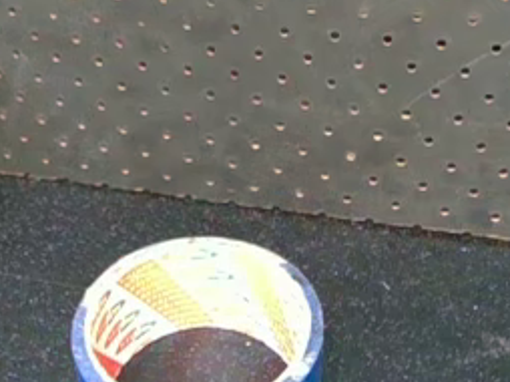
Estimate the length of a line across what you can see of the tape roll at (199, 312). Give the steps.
Real size: about 8.4 cm
Edge pixels: (73, 350), (320, 350)
Size in the image = 320 - 73 = 247 px
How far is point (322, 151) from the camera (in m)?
0.356
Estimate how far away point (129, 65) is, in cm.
36.5
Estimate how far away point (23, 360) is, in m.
0.287
